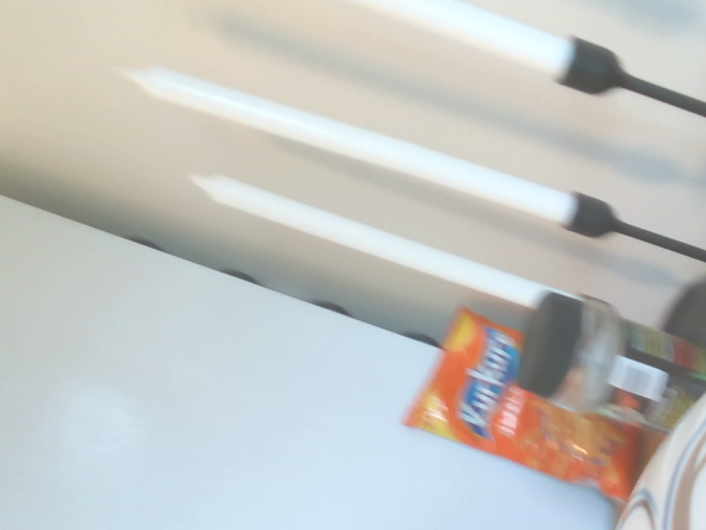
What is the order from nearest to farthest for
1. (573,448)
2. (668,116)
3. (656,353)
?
1. (656,353)
2. (668,116)
3. (573,448)

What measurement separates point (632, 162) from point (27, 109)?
556 millimetres

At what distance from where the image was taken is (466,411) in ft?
2.463

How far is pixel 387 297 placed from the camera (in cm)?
84.1

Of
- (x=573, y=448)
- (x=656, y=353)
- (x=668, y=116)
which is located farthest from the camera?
(x=573, y=448)

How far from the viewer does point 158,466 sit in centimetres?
69.6

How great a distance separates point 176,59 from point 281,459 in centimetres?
34.7

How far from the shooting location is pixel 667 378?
1.629ft

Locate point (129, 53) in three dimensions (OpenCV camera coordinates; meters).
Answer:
(-0.189, -0.179, 0.735)

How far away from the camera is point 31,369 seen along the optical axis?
733mm

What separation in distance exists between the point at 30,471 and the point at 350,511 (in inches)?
9.98

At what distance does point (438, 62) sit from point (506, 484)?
36.4cm

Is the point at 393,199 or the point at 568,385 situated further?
the point at 393,199

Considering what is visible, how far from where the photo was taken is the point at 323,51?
66.6 cm

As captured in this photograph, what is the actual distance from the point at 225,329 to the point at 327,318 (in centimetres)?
9.7

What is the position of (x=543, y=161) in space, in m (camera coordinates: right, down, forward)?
(0.150, -0.082, 0.663)

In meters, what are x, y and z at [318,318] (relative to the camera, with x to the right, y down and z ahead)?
(-0.034, 0.051, 0.815)

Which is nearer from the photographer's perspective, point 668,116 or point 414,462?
point 668,116

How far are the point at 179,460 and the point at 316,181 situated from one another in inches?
10.49

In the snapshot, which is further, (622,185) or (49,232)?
(49,232)

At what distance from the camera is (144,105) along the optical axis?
30.33 inches

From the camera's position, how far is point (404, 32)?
24.86 inches

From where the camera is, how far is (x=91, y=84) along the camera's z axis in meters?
0.774
